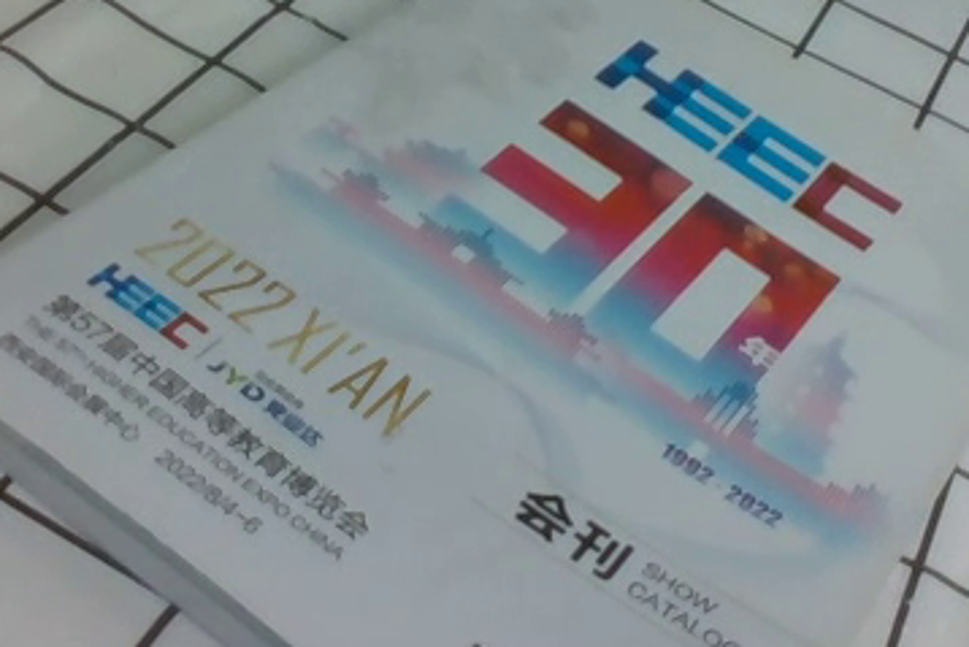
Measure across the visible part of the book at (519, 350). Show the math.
Real span ≈ 21.3 cm
Endpoints: (202, 132), (878, 597)
Span in the image = √((878 − 202)² + (597 − 132)²) = 820 px
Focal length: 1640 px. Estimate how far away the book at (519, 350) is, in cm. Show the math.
Distance = focal length × real span / span in the image = 1640 × 21.3 / 820 = 42.6 cm
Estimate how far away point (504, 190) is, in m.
0.464
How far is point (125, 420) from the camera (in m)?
0.369
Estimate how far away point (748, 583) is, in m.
0.386
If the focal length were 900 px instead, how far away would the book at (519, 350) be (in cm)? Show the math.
Distance = focal length × real span / span in the image = 900 × 21.3 / 820 = 23.4 cm
